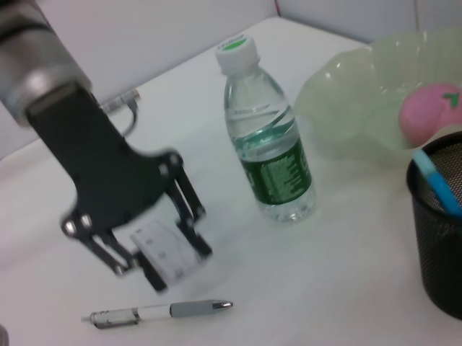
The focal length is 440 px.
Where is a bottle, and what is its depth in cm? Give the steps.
Pixel: (269, 155)
Edge pixels: (231, 140), (294, 118)
Size in the image = √((294 − 231)² + (140 − 118)²) = 67 px
Actual size ≈ 5.8 cm
Distance from the camera = focal length × actual size ÷ size in the image = 440 × 5.8 ÷ 67 = 38.1 cm
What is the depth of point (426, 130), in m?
0.401
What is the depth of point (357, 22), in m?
0.652
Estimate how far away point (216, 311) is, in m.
0.370
